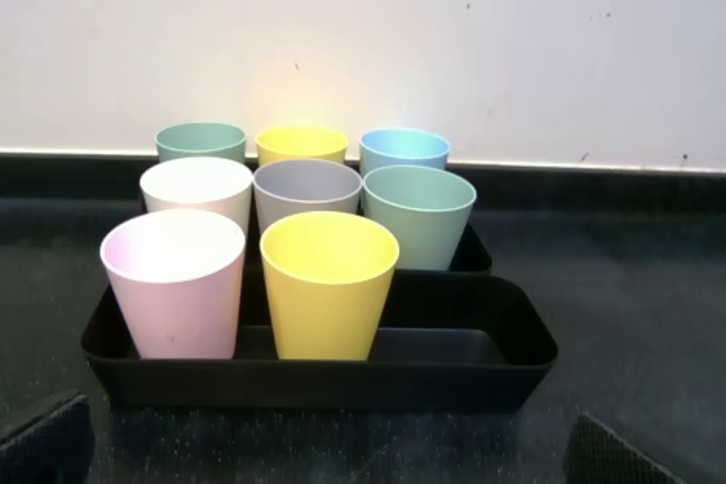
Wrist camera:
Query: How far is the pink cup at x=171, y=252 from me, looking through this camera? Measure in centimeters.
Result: 29.4 centimeters
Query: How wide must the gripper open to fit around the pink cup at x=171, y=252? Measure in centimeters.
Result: 6.3 centimeters
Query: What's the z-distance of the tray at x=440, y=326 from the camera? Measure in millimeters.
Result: 343 millimeters
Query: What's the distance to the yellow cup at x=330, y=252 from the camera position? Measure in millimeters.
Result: 301 millimeters
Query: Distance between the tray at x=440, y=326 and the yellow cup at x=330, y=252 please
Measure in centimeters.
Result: 10.1 centimeters
